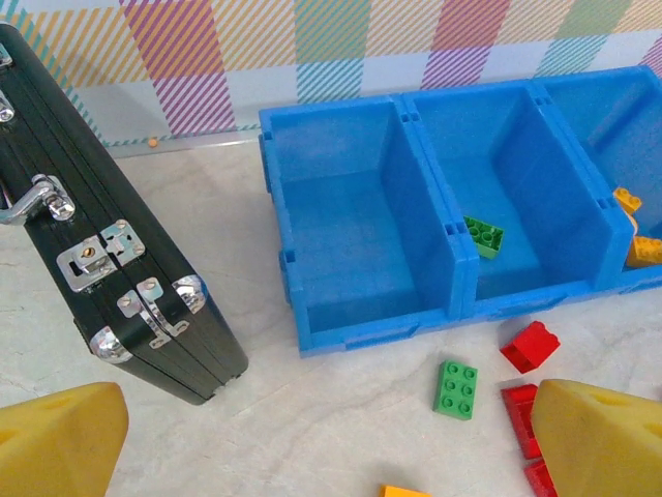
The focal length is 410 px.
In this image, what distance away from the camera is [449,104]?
17.45 inches

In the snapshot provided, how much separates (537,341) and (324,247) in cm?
24.0

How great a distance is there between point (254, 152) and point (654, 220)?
19.65 inches

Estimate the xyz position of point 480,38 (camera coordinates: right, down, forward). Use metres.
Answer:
(0.200, -0.272, 0.520)

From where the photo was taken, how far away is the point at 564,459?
83mm

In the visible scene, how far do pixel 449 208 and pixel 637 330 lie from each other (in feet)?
0.883

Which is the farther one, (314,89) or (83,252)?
(314,89)

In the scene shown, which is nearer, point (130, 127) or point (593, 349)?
point (593, 349)

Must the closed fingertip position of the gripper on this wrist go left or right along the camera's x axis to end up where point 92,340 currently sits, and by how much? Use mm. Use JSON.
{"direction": "left", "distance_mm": 118}

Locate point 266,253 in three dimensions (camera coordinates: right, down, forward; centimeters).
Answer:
(-6.7, 0.4, 46.5)

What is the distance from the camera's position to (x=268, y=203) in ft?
1.631

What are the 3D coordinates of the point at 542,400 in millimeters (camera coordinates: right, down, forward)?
(49, 34, 90)

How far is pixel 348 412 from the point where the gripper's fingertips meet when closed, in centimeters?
32.1

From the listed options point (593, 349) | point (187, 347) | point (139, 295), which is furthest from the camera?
point (593, 349)

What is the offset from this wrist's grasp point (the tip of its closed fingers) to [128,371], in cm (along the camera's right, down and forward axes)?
(-11.3, 3.4, 13.7)

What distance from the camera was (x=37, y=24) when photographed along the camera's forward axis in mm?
402

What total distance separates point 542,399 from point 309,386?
0.331 m

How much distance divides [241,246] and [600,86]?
1.507 ft

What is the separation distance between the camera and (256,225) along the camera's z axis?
1.582ft

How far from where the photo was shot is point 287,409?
0.388 meters

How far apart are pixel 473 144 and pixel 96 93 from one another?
465mm

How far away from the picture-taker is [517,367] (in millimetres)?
410

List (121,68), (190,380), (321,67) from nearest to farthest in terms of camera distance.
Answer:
(190,380), (121,68), (321,67)

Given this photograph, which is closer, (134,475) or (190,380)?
(190,380)

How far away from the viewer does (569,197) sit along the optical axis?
0.410 metres

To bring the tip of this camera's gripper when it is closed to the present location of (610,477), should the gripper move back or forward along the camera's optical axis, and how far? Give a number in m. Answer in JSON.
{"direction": "back", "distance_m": 0.023}

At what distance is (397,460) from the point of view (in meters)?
0.371
